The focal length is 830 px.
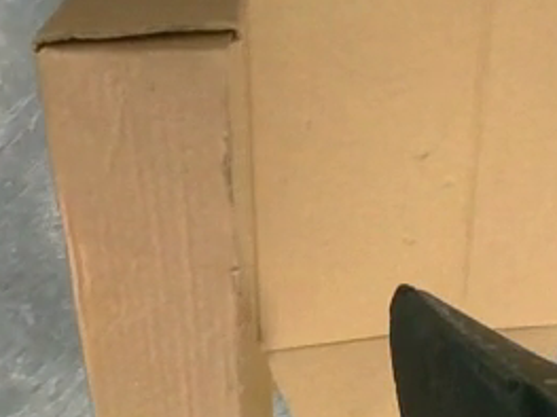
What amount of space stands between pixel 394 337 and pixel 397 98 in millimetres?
185

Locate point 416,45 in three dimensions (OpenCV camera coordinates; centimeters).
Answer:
(5.0, -6.0, 31.6)

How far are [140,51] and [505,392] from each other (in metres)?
0.12

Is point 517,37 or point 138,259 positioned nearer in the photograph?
point 138,259

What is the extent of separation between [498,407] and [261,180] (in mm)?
226

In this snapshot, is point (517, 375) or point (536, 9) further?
point (536, 9)

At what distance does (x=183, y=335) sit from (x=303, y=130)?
0.383 feet

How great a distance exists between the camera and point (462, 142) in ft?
1.11

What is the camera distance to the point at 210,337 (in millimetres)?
231

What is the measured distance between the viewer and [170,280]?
0.736ft

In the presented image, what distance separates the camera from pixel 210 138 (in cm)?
20.3

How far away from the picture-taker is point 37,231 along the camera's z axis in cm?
31.9

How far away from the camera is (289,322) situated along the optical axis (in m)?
0.36

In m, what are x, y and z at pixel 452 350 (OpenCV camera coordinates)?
(0.024, 0.020, 0.123)

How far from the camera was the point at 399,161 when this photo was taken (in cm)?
33.8

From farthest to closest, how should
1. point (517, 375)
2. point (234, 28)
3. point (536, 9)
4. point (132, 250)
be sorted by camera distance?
point (536, 9) > point (132, 250) > point (234, 28) > point (517, 375)

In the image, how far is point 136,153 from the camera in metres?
0.21
